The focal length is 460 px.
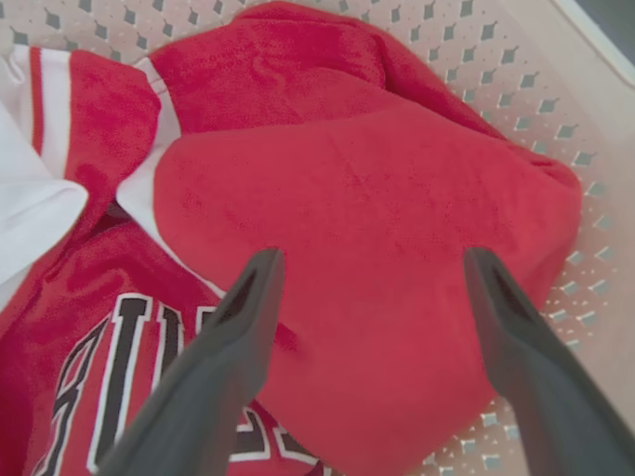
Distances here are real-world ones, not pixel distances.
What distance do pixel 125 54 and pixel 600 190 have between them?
0.20 m

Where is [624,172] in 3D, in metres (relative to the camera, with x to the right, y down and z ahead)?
(0.099, -0.021, 0.133)

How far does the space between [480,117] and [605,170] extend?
0.05 meters

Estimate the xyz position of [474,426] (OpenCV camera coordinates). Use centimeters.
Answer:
(5.4, 6.5, 14.9)

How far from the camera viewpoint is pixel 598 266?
14.3 cm

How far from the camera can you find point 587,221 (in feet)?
0.49

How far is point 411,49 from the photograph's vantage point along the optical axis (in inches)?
6.89

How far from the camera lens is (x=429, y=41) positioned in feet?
0.55

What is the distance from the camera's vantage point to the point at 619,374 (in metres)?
0.12

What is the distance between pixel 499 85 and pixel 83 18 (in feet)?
0.50

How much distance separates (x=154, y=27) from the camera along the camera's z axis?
0.20 m

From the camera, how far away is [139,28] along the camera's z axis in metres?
0.19

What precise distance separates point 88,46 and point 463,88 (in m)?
0.15

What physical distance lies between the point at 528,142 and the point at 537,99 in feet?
0.06

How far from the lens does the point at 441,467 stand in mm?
149

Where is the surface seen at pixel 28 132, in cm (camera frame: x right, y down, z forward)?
(-10.0, -3.7, 17.0)

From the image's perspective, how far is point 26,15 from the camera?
15.9cm
